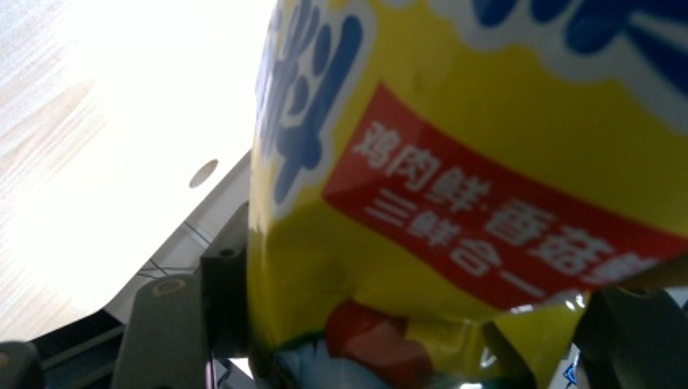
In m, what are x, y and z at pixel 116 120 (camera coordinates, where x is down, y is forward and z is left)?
(-0.053, 0.252, 0.163)

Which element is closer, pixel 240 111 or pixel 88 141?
pixel 88 141

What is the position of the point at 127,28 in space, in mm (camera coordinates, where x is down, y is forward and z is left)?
(-92, 193, 119)

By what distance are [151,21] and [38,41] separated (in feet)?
0.187

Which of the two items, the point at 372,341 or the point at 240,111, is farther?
the point at 240,111

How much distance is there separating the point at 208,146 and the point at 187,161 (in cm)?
2.9

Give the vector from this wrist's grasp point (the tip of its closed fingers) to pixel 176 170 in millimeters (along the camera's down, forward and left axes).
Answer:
(-34, 294, 202)

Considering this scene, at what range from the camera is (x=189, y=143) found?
0.371m

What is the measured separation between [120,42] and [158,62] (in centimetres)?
3.6

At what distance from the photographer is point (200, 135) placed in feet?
1.235

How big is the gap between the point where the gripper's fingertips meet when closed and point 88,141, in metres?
0.239

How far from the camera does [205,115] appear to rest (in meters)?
0.349

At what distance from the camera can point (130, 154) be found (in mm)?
305

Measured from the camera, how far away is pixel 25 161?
0.220 metres

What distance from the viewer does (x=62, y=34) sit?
16.9cm

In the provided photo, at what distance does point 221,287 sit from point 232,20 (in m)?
0.235

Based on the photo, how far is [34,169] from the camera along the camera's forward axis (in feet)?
0.763

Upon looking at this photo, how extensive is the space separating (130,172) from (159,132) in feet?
0.183

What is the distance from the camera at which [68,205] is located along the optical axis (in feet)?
0.974

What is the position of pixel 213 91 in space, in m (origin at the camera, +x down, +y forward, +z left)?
(-0.094, 0.322, 0.119)

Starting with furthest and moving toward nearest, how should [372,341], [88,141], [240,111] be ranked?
1. [240,111]
2. [88,141]
3. [372,341]

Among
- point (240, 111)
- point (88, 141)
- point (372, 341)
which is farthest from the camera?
point (240, 111)

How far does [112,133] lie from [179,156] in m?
0.119

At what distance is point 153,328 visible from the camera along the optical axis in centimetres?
6.2

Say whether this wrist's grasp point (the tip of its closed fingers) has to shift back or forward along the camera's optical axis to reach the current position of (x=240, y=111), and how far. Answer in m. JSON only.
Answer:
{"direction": "forward", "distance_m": 0.289}

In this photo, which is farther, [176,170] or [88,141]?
[176,170]
